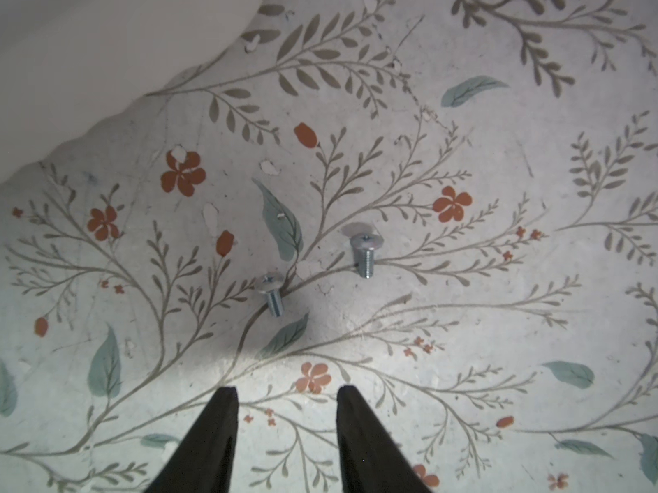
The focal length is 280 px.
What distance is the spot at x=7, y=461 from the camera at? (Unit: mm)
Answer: The spot at x=7, y=461 sits about 104mm away.
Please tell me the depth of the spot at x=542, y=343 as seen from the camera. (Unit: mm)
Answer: Estimated at 134mm.
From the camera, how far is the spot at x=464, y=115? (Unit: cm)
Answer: Estimated at 11.0cm.
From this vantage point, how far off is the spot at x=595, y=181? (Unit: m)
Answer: Estimated at 0.122m.
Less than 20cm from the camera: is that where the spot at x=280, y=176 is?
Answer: Yes.
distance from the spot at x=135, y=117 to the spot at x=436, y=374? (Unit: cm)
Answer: About 15.5cm.
